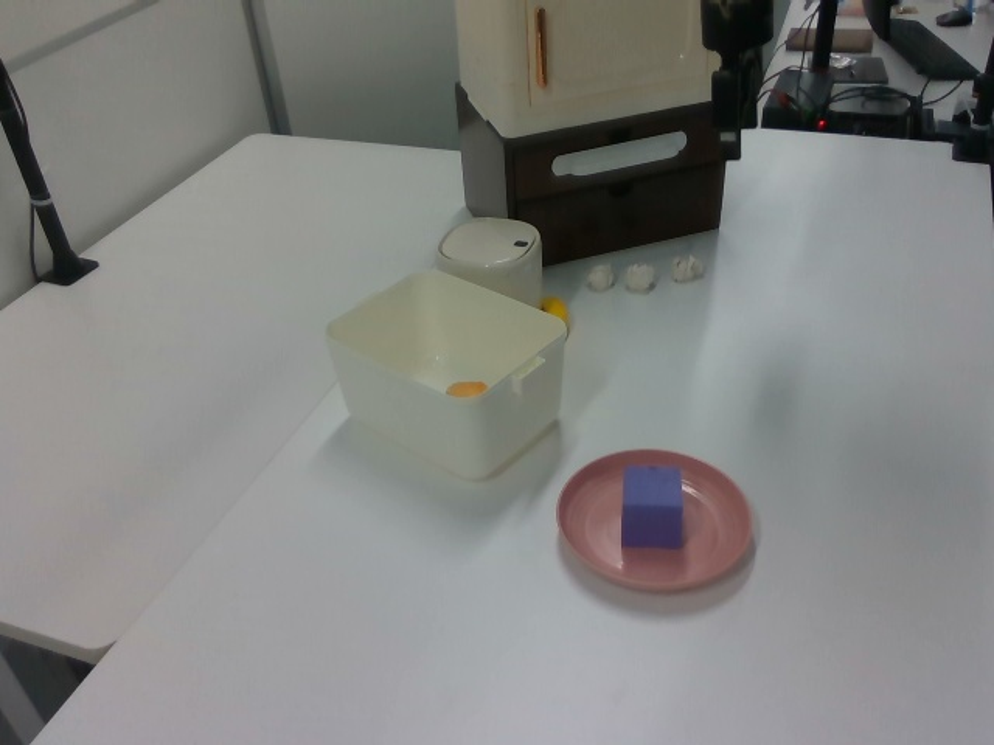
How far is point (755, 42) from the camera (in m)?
0.99
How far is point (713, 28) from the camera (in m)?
0.99
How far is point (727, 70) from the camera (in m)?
1.00
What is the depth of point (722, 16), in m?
0.98
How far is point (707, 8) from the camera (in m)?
0.99
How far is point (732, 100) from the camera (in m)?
0.99
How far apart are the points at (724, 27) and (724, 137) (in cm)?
11.4
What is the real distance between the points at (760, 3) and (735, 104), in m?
0.10
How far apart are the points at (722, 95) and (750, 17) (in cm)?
8.0
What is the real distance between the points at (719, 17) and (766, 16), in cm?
4.9
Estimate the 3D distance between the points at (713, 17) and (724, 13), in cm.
1.3
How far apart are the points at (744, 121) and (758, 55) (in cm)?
7.6
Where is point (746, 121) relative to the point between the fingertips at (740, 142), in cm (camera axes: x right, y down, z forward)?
1.5, -3.1, 2.8
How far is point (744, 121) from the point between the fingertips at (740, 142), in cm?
4.4
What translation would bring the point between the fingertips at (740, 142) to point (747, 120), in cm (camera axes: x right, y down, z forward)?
1.6, -3.2, 2.6
